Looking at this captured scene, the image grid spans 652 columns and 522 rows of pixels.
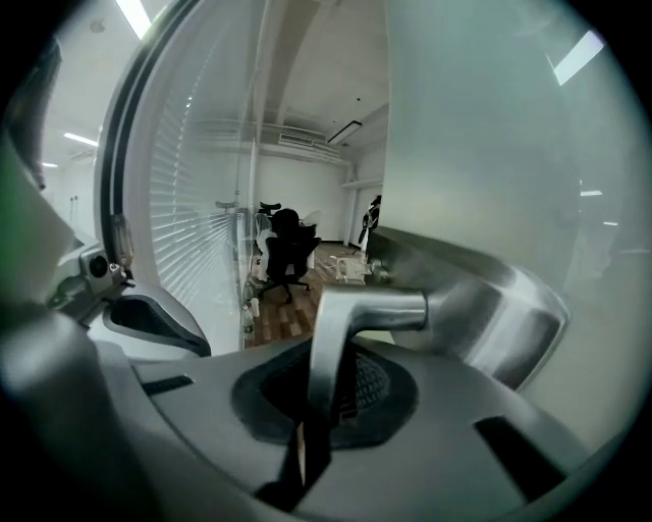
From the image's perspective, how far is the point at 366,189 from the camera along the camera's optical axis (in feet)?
15.589

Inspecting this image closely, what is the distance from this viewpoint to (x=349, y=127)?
246.3 cm

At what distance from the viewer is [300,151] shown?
3.930 metres

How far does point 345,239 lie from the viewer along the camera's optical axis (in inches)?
221.28

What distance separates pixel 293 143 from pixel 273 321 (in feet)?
14.807

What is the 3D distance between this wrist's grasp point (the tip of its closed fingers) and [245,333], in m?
1.358

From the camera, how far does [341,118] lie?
113.40 inches

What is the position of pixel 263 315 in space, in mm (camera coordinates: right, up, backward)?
(-671, -618, -1504)

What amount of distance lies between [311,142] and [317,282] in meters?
4.030

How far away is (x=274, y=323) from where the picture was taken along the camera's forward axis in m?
1.411

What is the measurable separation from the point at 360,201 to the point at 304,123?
2963mm

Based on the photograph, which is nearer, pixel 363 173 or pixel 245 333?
pixel 245 333

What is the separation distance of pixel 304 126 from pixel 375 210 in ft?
9.988

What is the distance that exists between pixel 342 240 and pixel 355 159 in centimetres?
292.4

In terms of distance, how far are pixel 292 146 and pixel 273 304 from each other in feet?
14.014

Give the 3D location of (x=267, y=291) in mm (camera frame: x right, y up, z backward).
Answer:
(-816, -466, -2011)

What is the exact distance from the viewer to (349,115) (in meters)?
2.714

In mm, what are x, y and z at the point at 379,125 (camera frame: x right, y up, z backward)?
(1247, 3105, -2872)

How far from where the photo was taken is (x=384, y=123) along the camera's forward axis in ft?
8.995

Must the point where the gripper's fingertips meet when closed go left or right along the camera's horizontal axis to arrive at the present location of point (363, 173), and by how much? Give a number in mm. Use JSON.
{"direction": "right", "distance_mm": 1170}

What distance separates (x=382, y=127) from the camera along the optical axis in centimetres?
293.0
